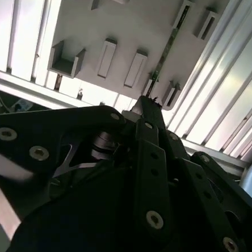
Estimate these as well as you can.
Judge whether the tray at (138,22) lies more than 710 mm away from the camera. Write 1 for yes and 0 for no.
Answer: 0
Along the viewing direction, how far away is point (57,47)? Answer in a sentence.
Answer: It's roughly 310 mm from the lens.
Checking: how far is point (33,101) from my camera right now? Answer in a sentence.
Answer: The camera is 391 mm from point (33,101).
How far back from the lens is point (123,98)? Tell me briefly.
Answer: Approximately 379 mm.
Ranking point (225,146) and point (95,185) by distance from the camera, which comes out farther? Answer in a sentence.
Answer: Point (225,146) sits farther back.
